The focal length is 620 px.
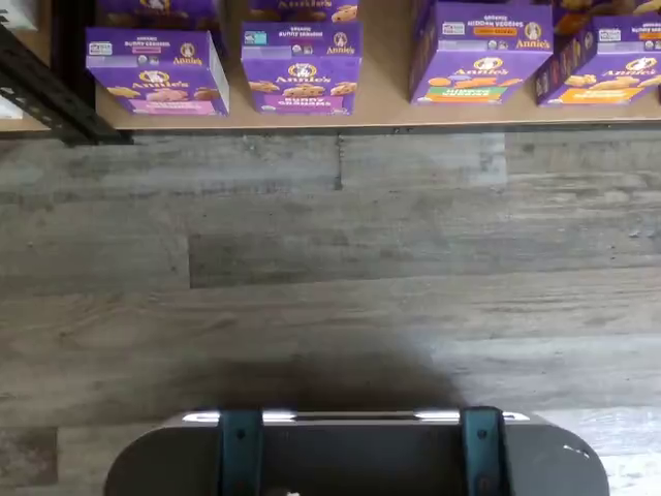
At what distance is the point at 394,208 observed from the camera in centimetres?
97.6

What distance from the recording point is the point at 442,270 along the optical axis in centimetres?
96.9

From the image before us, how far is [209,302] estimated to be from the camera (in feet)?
3.127

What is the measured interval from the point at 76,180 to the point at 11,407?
0.352 m

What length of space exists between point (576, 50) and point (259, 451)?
0.611 metres

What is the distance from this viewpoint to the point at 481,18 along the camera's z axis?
0.732 metres

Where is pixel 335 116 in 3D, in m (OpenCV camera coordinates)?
(-0.006, -0.209, 0.913)

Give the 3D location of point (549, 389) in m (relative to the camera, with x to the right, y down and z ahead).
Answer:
(0.323, 0.199, 0.960)

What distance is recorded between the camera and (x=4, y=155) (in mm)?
964

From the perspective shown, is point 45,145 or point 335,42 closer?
point 335,42

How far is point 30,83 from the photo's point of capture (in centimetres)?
70.8

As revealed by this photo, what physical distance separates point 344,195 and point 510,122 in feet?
0.895

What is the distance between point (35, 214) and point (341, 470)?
2.102 feet

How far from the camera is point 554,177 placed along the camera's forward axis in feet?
3.255

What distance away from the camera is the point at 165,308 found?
3.119 ft

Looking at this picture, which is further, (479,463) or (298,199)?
(298,199)

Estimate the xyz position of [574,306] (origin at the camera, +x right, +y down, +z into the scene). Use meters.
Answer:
(0.366, 0.073, 0.973)

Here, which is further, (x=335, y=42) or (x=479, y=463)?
(x=335, y=42)

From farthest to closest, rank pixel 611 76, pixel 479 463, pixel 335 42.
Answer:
pixel 611 76, pixel 335 42, pixel 479 463

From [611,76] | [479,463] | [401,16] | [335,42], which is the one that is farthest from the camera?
[401,16]

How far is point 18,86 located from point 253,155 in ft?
1.164

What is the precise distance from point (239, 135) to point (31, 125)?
29.5 centimetres

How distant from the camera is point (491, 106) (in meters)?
0.924
